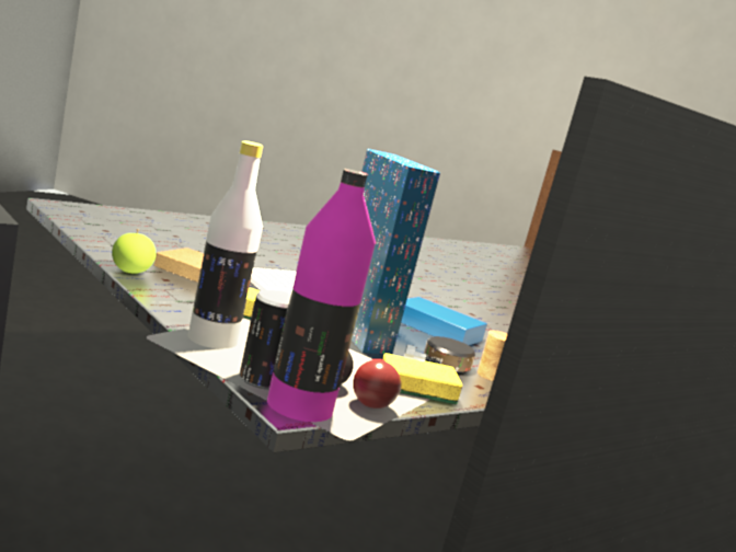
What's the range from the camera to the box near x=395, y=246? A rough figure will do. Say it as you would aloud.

One hundred nineteen centimetres.

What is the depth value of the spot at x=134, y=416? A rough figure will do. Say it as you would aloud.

Two hundred thirty-four centimetres.

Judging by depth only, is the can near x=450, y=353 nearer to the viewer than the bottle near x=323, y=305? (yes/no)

No.

